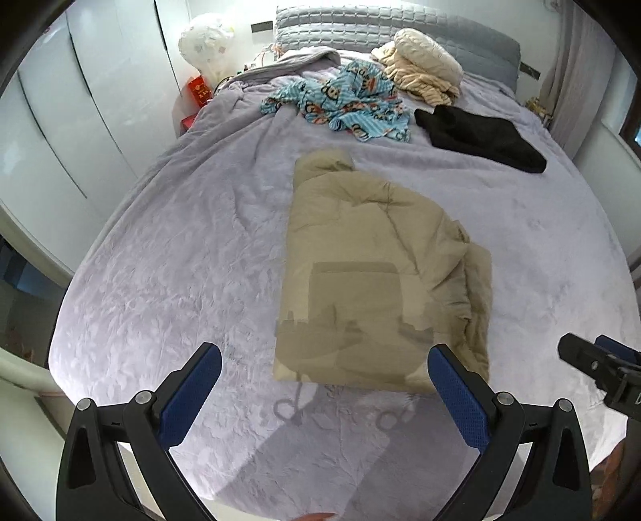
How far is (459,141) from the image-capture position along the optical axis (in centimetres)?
58.9

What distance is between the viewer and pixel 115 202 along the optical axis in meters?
1.22

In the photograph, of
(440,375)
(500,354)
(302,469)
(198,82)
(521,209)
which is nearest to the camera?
(440,375)

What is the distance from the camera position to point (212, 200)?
492 mm

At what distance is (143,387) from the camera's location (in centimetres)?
29.9

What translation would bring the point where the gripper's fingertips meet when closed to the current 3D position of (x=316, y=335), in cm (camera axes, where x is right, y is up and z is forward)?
(-0.6, -3.2, 13.8)

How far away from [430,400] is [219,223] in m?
0.48

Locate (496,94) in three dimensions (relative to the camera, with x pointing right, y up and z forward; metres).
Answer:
(0.964, 0.993, 0.842)

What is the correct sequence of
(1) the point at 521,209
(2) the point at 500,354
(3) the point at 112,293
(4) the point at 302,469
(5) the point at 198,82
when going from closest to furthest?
(4) the point at 302,469 < (2) the point at 500,354 < (3) the point at 112,293 < (1) the point at 521,209 < (5) the point at 198,82

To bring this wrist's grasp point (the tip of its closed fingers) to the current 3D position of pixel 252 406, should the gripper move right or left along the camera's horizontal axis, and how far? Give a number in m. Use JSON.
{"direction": "left", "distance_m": 0.093}

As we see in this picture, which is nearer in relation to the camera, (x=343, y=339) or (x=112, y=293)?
(x=343, y=339)

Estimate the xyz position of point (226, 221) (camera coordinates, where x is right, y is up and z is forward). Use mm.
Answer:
(-190, 105, 466)

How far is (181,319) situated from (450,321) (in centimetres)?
40.5

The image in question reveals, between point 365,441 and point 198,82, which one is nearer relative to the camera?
point 365,441

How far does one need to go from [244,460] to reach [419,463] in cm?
23.3

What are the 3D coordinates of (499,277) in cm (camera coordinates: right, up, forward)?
(34.0, -0.6, 39.0)

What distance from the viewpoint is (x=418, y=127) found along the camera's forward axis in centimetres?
68.2

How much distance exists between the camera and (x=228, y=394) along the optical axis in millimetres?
300

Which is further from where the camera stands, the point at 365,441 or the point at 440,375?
the point at 365,441

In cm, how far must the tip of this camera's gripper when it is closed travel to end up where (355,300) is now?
14.9

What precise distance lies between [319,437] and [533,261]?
543 millimetres

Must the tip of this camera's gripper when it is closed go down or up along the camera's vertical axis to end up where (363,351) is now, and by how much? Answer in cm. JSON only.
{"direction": "down", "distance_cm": 4.8}

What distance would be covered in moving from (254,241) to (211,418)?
30.8cm

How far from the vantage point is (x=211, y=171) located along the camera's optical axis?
543 mm

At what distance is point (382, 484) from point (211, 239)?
501 mm

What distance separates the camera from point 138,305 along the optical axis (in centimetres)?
38.3

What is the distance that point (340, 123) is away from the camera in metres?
0.59
